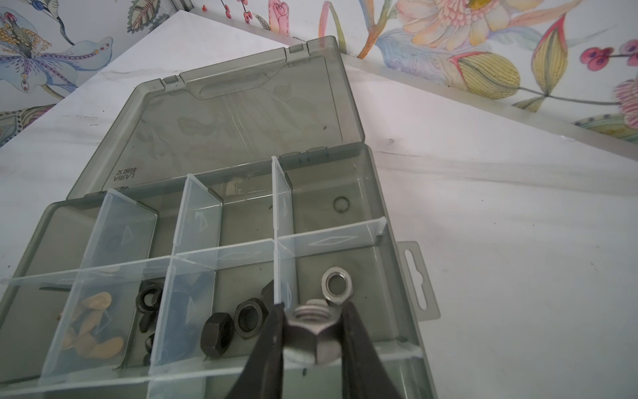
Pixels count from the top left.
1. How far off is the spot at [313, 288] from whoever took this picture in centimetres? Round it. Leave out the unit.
18
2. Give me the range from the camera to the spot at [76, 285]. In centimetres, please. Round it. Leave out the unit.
15
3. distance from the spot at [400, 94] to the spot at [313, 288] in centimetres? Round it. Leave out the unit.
22
